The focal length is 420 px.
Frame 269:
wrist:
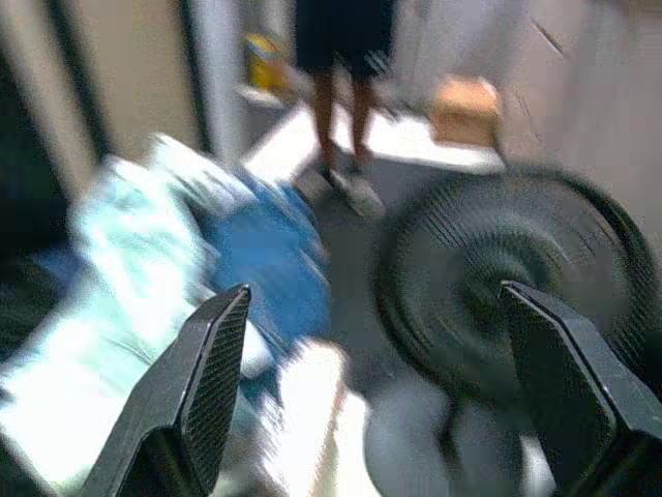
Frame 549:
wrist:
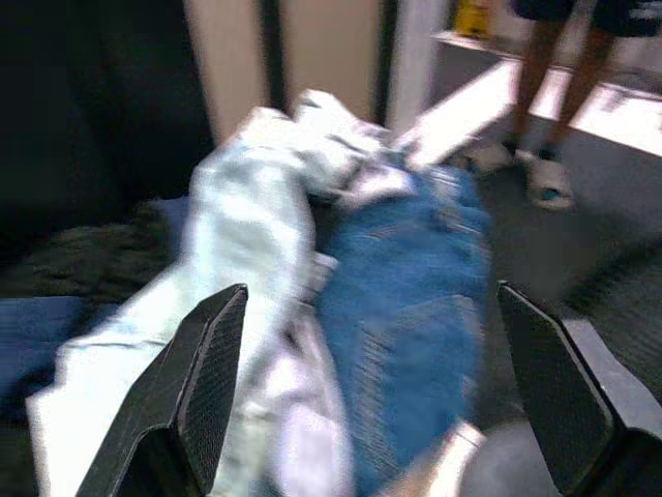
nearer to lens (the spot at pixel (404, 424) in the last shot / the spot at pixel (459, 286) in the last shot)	The spot at pixel (404, 424) in the last shot
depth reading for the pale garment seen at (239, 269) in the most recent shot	222 millimeters
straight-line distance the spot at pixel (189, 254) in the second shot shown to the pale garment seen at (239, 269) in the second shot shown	59 millimeters
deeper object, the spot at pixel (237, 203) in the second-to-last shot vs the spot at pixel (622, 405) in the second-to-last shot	The spot at pixel (237, 203) in the second-to-last shot
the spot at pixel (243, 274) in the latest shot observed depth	220 millimeters
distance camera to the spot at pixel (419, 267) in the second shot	250 millimeters
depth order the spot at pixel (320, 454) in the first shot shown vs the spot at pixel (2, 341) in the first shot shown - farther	The spot at pixel (320, 454) in the first shot shown
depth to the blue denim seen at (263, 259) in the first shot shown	372 millimeters
